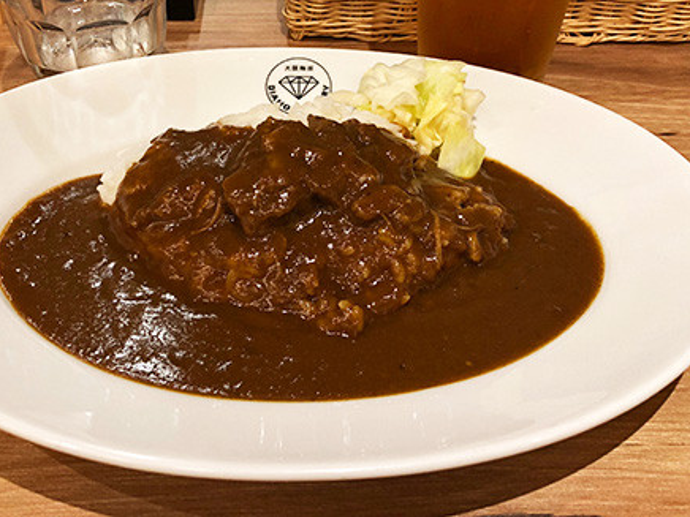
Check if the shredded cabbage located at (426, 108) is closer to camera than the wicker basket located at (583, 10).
Yes.

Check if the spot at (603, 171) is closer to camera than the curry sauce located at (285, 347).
No.

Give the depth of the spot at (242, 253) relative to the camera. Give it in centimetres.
Estimated at 41.5cm.

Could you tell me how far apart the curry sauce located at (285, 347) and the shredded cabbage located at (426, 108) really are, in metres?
It's about 0.133m.

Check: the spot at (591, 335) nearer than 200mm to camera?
No.

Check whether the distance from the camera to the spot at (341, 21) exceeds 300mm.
Yes.

